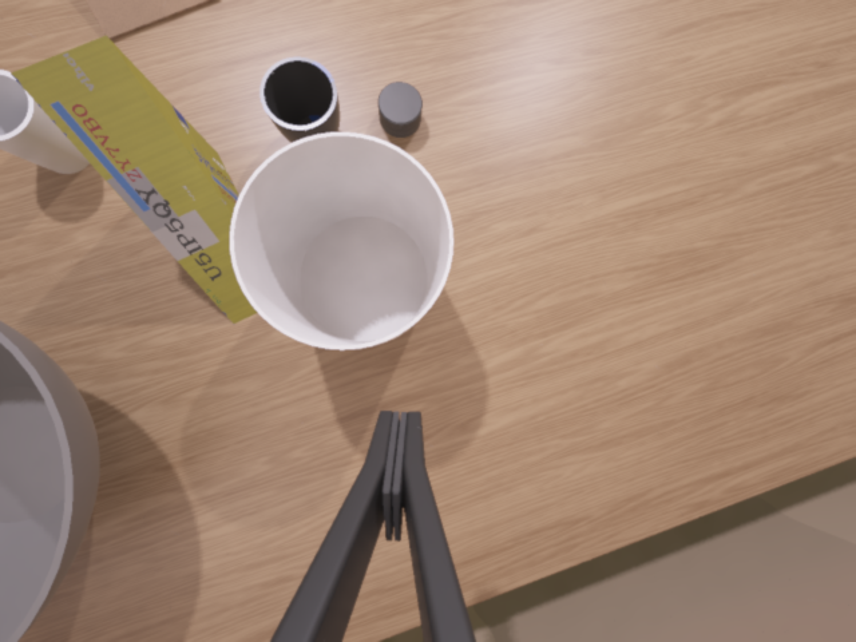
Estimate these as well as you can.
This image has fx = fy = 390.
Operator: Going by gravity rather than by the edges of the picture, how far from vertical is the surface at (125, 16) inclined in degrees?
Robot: 77
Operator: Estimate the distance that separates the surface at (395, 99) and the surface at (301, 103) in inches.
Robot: 3.1
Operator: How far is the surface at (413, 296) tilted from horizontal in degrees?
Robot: 0
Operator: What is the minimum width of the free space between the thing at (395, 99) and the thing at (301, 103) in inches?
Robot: 1.3
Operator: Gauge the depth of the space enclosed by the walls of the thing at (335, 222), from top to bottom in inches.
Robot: 5.0
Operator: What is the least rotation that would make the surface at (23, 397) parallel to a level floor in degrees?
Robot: 0
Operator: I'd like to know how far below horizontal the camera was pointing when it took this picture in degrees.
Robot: 85
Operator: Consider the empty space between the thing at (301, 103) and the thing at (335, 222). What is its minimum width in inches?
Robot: 1.9
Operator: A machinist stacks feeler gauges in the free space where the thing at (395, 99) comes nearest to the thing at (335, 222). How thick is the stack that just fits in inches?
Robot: 2.9
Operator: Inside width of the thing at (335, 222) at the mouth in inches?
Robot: 4.6
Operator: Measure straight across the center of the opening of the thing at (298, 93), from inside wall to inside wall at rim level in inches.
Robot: 2.0
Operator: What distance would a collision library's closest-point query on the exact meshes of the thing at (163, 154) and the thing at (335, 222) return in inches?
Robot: 0.3
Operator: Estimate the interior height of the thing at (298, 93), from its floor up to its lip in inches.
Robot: 2.1
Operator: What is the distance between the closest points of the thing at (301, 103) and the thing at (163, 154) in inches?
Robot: 2.2
